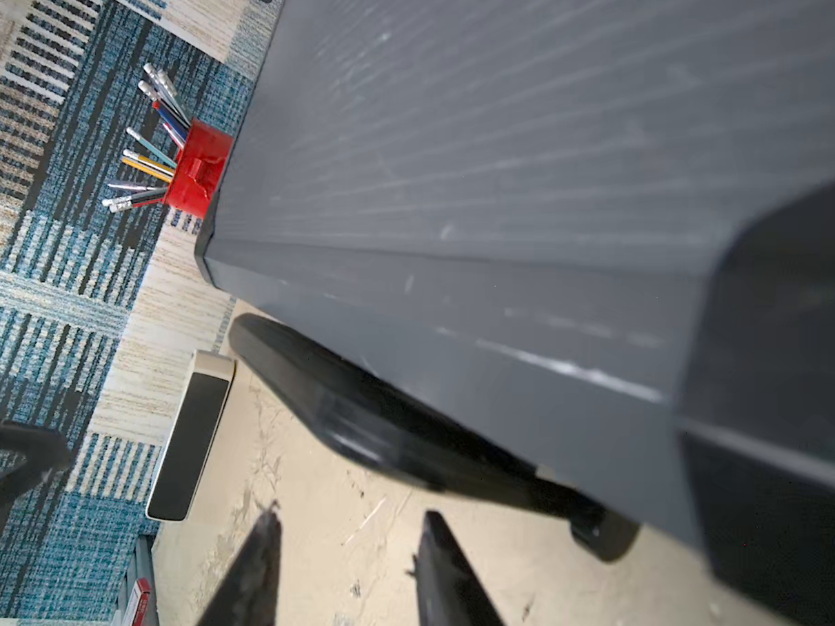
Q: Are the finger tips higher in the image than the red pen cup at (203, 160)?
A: No
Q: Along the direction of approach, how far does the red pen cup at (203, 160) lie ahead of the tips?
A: 38.9 centimeters
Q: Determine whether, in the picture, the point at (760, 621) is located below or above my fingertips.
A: Below
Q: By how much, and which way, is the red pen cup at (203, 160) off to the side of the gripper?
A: Left 14.7 centimeters
